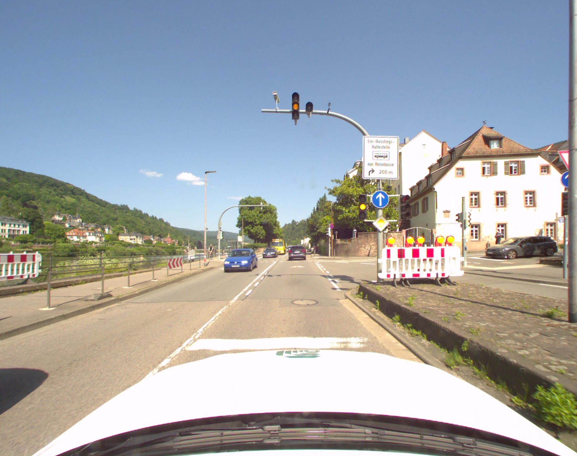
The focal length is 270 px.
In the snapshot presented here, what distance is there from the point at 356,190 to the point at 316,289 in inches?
939

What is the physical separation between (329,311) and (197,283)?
23.8 ft

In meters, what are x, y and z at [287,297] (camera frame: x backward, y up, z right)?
(-7.99, -2.07, -0.02)

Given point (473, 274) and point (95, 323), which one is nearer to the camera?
point (95, 323)

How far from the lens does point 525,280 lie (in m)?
10.0

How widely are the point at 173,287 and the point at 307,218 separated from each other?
46521mm

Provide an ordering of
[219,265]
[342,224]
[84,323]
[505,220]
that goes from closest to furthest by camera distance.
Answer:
1. [84,323]
2. [219,265]
3. [505,220]
4. [342,224]

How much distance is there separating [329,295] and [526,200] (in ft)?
93.3

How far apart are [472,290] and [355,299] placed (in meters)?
2.73

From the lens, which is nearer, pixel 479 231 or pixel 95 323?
pixel 95 323

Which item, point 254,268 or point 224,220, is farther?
point 224,220

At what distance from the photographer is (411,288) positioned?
663 centimetres

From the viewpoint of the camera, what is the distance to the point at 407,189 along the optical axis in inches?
1508

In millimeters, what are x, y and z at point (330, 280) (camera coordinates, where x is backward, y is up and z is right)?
(-11146, -2199, 1755)

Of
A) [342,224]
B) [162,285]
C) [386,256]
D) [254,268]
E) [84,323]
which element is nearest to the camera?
[84,323]

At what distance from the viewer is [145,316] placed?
6021mm

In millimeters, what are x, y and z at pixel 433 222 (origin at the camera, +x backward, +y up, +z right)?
(-27624, 520, 14964)

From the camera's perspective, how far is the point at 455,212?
87.2 ft

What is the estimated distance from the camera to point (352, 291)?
843 cm

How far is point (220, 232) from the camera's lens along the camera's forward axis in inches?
1249

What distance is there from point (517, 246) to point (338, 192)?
1732 cm

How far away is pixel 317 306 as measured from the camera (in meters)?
6.63

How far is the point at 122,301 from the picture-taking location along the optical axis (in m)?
7.87
